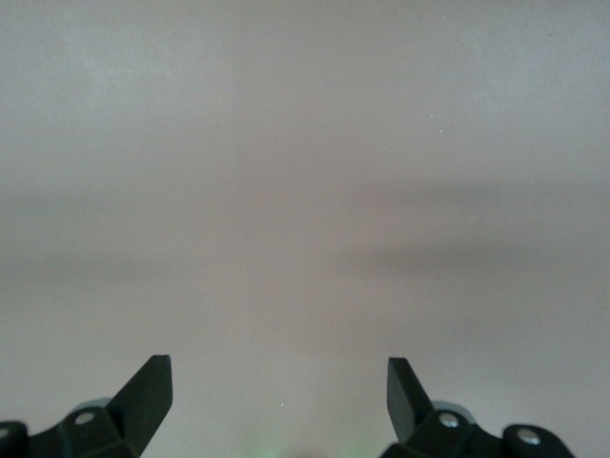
Operator: Can you measure the spot at pixel (225, 389) to the spot at pixel (314, 377)?
A. 0.24 m
B. 0.14 m
Robot: B
Operator: Figure out whether the spot at pixel (569, 344) or the spot at pixel (157, 100) is nearer the camera.
A. the spot at pixel (157, 100)
B. the spot at pixel (569, 344)
Robot: A
Operator: what is distance between the spot at pixel (157, 100) and the spot at pixel (189, 237)
A. 0.07 m
B. 0.04 m
C. 0.18 m
D. 0.11 m
Robot: C
Operator: Tell me the distance from the camera to the spot at pixel (415, 324).
A. 0.33 m
B. 0.56 m
Robot: B
Operator: Determine whether the spot at pixel (189, 237) is positioned at a distance of less than 0.9 m from the camera.
A. Yes
B. No
Robot: A
Operator: Give me the range from the camera to the spot at pixel (375, 191).
A. 0.50 m
B. 0.94 m
Robot: A
